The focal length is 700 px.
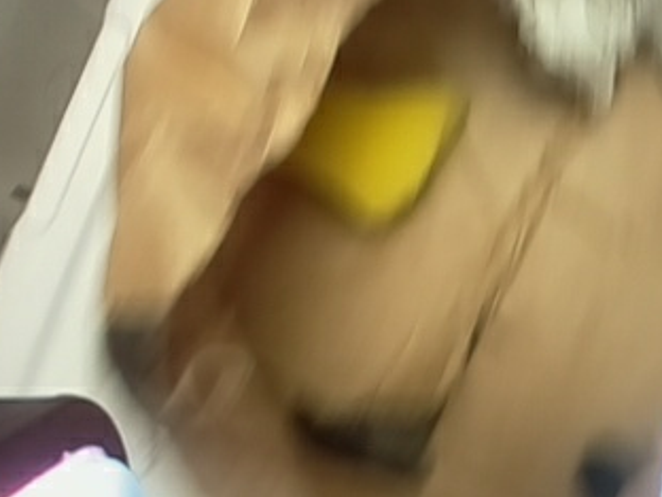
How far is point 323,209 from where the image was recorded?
0.758 ft

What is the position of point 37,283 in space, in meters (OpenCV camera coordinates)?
(-0.107, 0.013, 0.260)

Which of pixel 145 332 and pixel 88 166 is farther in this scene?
pixel 88 166

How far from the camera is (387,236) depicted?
22.7 cm

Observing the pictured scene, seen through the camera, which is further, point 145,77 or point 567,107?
point 567,107

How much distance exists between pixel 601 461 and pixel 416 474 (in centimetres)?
5.7

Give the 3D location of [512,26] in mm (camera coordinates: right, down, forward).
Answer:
(59, -72, 220)

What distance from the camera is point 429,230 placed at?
0.224 meters

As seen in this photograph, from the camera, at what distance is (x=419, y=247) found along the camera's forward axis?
0.224 metres

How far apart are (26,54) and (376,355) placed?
226 mm

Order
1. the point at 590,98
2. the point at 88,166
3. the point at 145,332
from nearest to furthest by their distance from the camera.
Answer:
the point at 145,332, the point at 590,98, the point at 88,166

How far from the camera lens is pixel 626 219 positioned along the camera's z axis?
0.697 ft

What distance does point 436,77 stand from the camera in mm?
224

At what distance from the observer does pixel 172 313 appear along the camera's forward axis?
0.387 feet

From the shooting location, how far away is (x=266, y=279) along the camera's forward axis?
234mm

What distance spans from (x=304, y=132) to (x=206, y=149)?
7.5cm

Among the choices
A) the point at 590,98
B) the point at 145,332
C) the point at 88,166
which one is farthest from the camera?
the point at 88,166

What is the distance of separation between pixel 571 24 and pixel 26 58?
257 millimetres

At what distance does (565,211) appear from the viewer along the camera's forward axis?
216 mm

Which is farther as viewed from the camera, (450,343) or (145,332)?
(450,343)

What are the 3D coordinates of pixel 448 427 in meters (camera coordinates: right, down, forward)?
(0.037, 0.056, 0.222)
